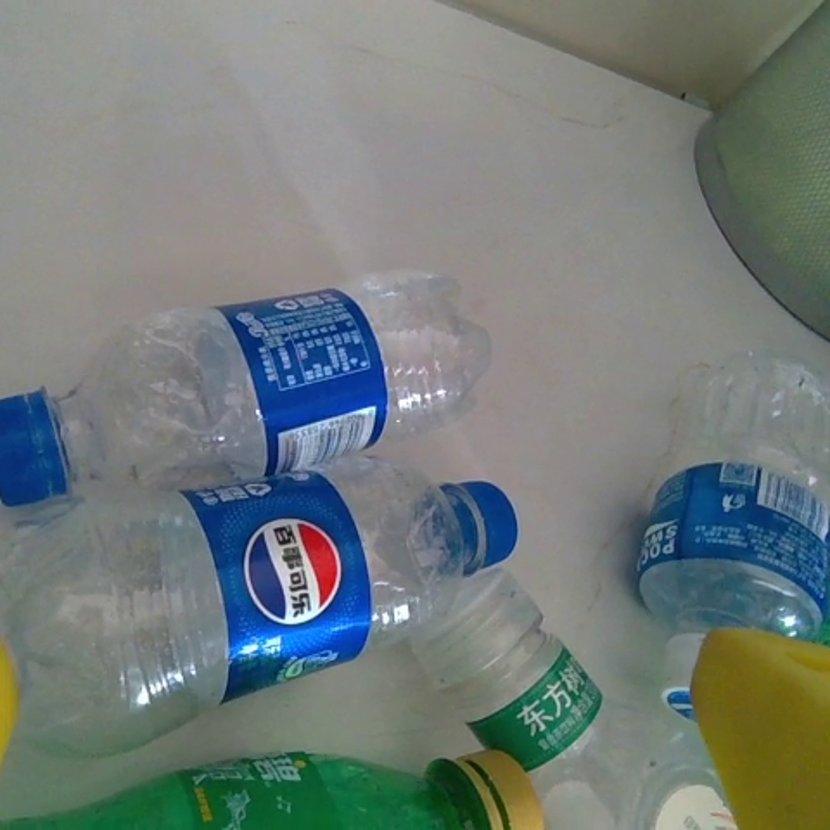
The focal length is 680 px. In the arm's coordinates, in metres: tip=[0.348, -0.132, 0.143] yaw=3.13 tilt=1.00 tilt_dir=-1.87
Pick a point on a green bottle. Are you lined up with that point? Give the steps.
Green bottle: at (287, 799)
Spot straight below the gripper: (207, 713)
Offset right in the image ≈ 0.018 m
Offset up in the image ≈ -0.018 m
Image right, in the arm's axes = (cos(yaw), sin(yaw)) = (cos(3.13), sin(3.13)) = (-1.000, 0.012)
Image up, in the arm's axes = (-sin(yaw), cos(yaw)) = (-0.012, -1.000)
Move = offset right * image right + offset up * image up = 0.018 * (-1.000, 0.012) + (-0.018) * (-0.012, -1.000) = (-0.018, 0.018) m
Goal = tip + move = (0.348, -0.132) + (-0.018, 0.018) = (0.330, -0.114) m
Distance to move = sqrt((-0.018)^2 + 0.018^2) = 0.025 m
Lined up (within 0.02 m)? 0.025 >= 0.02, so no
